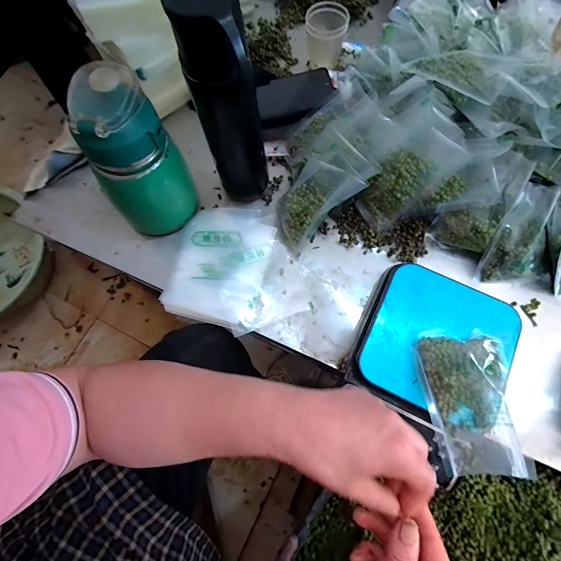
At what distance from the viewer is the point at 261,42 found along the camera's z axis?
0.548m

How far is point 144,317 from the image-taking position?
89.3cm

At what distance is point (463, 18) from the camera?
0.473 meters

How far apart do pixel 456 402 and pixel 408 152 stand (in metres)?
0.280

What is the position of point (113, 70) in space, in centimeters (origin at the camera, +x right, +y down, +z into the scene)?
(-16.9, -21.2, 32.8)

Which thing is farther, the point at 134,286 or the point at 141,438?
the point at 134,286

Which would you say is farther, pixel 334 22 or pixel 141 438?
pixel 334 22

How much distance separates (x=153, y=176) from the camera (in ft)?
1.226

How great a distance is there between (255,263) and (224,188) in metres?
0.135

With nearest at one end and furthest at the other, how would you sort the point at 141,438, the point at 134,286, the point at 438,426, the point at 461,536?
the point at 141,438
the point at 438,426
the point at 461,536
the point at 134,286

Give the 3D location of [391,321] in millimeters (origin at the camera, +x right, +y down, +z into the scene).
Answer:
(123, 45, 358)

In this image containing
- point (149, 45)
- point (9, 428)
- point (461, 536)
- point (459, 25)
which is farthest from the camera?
point (459, 25)

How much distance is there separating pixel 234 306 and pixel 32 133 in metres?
1.200

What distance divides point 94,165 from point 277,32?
41.5 centimetres

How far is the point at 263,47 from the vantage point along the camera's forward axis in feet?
1.790

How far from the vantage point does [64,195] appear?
48.7cm

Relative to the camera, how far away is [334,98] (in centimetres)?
45.4

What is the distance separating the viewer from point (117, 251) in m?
0.459

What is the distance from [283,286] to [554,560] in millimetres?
398

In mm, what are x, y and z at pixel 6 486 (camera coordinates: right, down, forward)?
(-184, 139, 219)

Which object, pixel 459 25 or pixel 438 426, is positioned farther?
pixel 459 25

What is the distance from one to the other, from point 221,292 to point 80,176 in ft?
1.005

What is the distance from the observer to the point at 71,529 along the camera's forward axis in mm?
334
